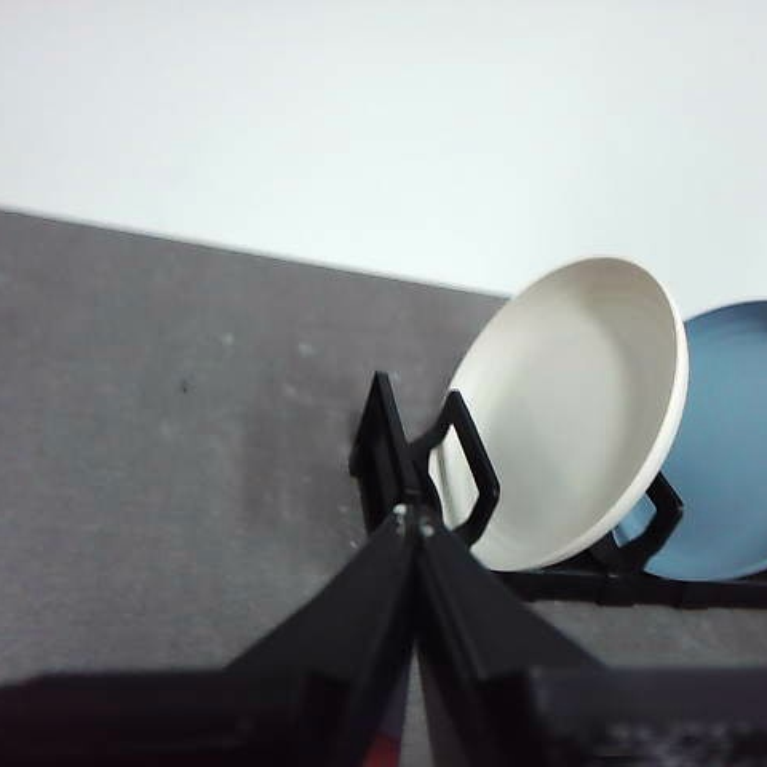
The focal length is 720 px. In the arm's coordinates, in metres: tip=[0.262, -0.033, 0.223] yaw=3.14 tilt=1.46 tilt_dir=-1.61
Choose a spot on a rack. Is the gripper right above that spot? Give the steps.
Rack: at (604, 574)
Where the gripper would land: below the picture
Offset right in the picture ≈ 0.176 m
Offset up in the picture ≈ 0.242 m
Picture right, in the arm's axes = (cos(yaw), sin(yaw)) = (cos(3.14), sin(3.14)) = (-1.000, 0.002)
Picture up, in the arm's axes = (-sin(yaw), cos(yaw)) = (-0.002, -1.000)
Move = offset right × picture right + offset up × picture up = 0.176 × (-1.000, 0.002) + 0.242 × (-0.002, -1.000) = (-0.176, -0.242) m
Target = tip + move = (0.262, -0.033) + (-0.176, -0.242) = (0.086, -0.275) m
Distance to move = √((-0.176)² + (-0.242)²) = 0.299 m
Lined up (within 0.02 m)? 0.299 ≥ 0.02, so no
